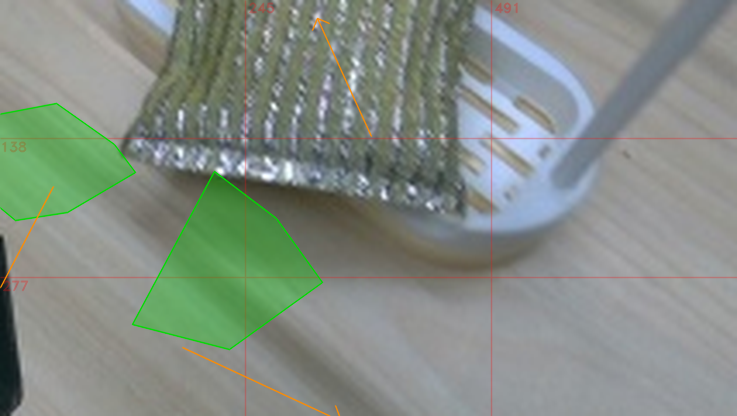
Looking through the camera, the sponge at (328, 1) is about 206 millimetres away.
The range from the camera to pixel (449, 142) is 199 millimetres.
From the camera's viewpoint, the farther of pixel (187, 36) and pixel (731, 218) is pixel (731, 218).
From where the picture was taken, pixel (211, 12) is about 202 millimetres away.
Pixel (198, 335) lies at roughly 201 millimetres from the camera.
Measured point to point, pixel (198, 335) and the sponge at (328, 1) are 98 millimetres apart.
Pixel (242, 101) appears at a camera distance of 191 millimetres.
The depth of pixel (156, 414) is 192 millimetres.
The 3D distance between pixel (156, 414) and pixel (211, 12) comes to 109 millimetres.
